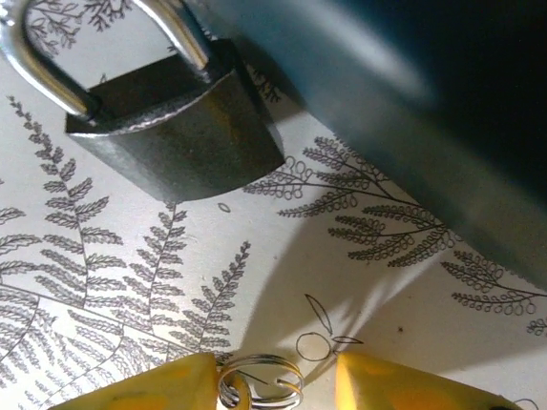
Question: Seen in this image, does the shackle lie left or right of the gripper?
Answer: left

Question: Which is it in the photo: is the shackle up or down from the small dark padlock?
Answer: up

Question: If I nudge the gripper to the left, will it move toward the small dark padlock? Reply YES or NO.
Answer: YES

